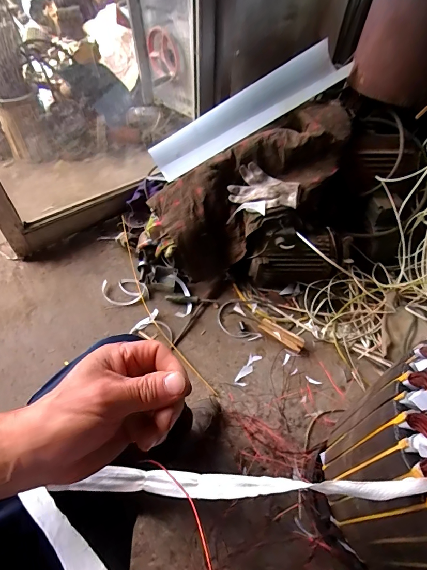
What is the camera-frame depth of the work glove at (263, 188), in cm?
97.1
